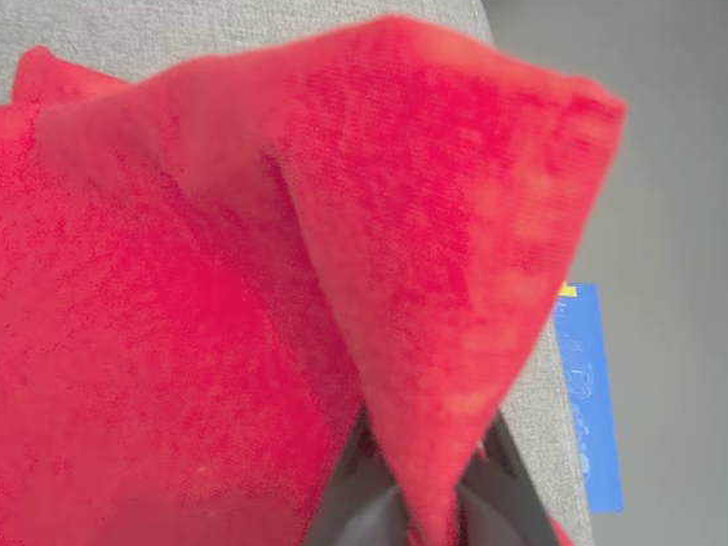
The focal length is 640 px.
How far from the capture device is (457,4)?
31.8 cm

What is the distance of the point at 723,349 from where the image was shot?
74.1cm

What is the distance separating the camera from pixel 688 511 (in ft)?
2.197

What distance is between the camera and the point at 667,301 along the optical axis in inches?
29.35

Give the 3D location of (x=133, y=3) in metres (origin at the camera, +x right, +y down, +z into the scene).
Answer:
(-0.088, -0.103, 0.254)

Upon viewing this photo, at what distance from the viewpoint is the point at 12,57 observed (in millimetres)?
231

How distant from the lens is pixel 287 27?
0.892 feet

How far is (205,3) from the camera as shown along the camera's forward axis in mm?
264

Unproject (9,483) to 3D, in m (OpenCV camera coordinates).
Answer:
(-0.087, 0.052, 0.157)

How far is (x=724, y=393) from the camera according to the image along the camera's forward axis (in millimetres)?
722

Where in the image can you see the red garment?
(98, 372)
